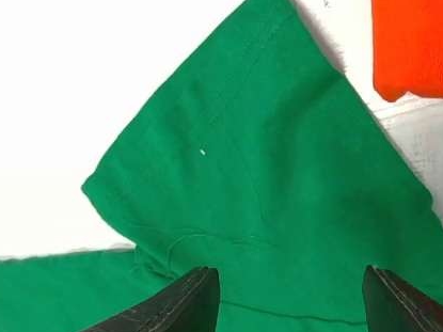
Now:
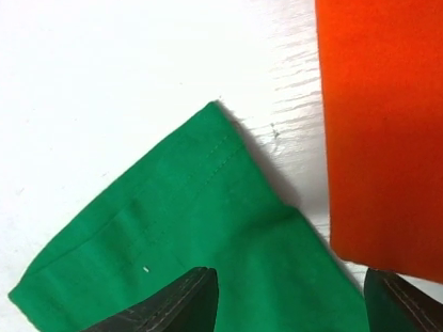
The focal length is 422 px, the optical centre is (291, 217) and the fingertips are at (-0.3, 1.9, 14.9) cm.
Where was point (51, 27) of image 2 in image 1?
out of view
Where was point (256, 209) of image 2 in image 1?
[305, 71]
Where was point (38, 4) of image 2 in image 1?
out of view
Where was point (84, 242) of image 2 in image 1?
[150, 129]
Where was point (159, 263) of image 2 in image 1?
[215, 144]
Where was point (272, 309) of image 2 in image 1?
[317, 181]
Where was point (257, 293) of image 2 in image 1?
[303, 167]
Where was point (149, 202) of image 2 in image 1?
[209, 82]
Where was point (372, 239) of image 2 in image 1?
[414, 67]
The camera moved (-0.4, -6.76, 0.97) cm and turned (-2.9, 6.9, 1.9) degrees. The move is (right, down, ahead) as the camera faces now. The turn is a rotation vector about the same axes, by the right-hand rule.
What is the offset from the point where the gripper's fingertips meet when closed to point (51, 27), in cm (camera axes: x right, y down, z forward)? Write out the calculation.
Same point in image 1: out of view, so can't triangulate
Depth by eye: about 16.8 cm
Right of the camera: about -9.7 cm
Down from the camera: about -7.7 cm
From the fingertips = (right, down, depth) - fingertips = (-9.7, -7.7, 16.8) - (-0.3, 1.9, 14.9) = (-9.4, -9.6, 1.9) cm
Between the fingers? no
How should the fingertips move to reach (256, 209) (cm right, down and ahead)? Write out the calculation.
Same point in image 1: (305, 71)
Lens distortion: small
With the camera's turn undone = (305, 71) rotated by (2.9, -6.9, -1.9) degrees = (249, 46)
Shift in y = 46 - 209 = -163 px
Pixels from centre = 46 - 217 = -171 px
Depth = (focal length * move down - pixels from centre * move ahead) / shift = (422 * (-6.76) - (-171) * 0.97) / (-163) = (-2852.72 - (-165.87)) / (-163) = -2686.85 / (-163) = 16.5 cm
Right of the camera = (x - centre x) * depth / focal length = (256 - 291) * 16.5 / 422 = -1.4 cm
Down from the camera = (y - centre y) * depth / focal length = (209 - 217) * 16.5 / 422 = -0.3 cm
From the fingertips = (right, down, depth) - fingertips = (-1.4, -0.3, 16.5) - (-0.3, 1.9, 14.9) = (-1.1, -2.2, 1.6) cm
Between the fingers? no
